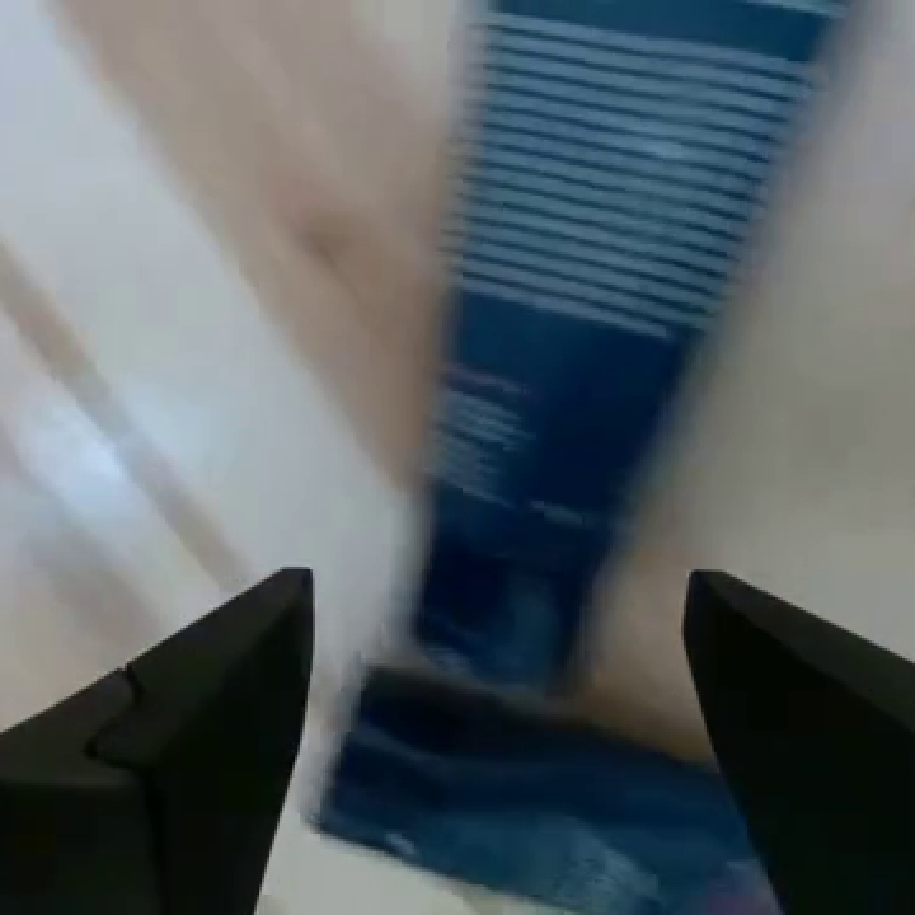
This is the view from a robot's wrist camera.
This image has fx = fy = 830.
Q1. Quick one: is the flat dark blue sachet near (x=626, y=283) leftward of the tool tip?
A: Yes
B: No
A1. B: No

